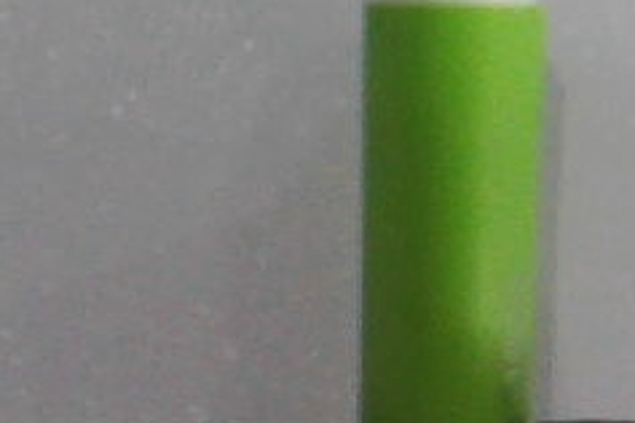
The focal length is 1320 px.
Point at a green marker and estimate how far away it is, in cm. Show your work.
Location: (456, 287)
Endpoints: (359, 392), (536, 394)
Span in the image = √((536 − 359)² + (394 − 392)²) = 177 px
Physical span ≈ 1.4 cm
Depth = focal length × physical span ÷ span in the image = 1320 × 1.4 ÷ 177 = 10.4 cm
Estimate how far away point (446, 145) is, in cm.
9.8
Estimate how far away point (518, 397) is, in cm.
10.5
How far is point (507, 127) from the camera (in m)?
0.099
